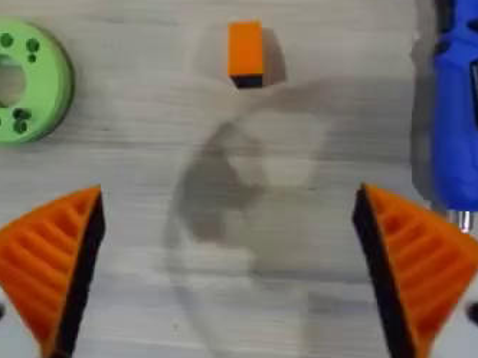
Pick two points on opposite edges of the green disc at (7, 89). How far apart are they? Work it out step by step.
Actual size ~ 8.6 cm
Edge pixels: (7, 19), (7, 143)
Apparent size = 143 - 19 = 124 px
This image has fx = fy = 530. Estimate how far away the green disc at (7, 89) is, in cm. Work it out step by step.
Distance = focal length * actual size / apparent size = 530 * 8.6 / 124 = 36.8 cm
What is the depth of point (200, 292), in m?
0.391
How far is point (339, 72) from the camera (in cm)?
37.1
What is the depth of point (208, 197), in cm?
38.5
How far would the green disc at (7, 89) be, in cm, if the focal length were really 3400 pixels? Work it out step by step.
Distance = focal length * actual size / apparent size = 3400 * 8.6 / 124 = 235.8 cm
